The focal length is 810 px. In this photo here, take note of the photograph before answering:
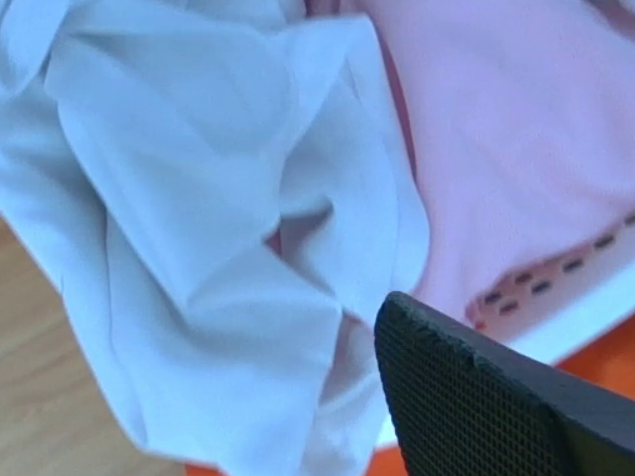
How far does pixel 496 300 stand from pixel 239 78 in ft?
0.35

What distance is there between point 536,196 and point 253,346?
0.09m

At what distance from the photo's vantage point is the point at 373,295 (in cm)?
23.1

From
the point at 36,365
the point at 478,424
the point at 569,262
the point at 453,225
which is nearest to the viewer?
the point at 478,424

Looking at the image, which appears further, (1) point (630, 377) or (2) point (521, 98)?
(1) point (630, 377)

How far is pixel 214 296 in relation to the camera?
0.724ft

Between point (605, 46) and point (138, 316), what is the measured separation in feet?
0.51

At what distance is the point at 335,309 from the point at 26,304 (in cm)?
15.5

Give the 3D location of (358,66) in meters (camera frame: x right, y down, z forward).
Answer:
(0.011, -0.049, 0.236)

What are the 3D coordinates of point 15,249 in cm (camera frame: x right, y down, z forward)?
(-12.5, 0.5, 31.8)

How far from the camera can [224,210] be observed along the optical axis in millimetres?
223

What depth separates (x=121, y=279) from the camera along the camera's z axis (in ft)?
0.74

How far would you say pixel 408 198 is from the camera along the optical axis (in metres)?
0.24

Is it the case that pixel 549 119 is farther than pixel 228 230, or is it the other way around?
pixel 549 119

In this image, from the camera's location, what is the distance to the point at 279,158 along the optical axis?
22.9 centimetres

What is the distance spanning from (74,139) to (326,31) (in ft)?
0.26

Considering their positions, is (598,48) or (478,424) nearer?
(478,424)

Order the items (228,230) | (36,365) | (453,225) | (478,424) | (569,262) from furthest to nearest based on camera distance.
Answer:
(36,365)
(569,262)
(453,225)
(228,230)
(478,424)

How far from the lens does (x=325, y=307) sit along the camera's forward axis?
0.23 m

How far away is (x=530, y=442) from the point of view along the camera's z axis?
0.10m

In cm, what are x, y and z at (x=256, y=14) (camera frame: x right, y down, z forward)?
(-1.9, -7.0, 25.1)

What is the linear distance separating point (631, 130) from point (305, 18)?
100mm

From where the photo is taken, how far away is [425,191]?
24.0 centimetres
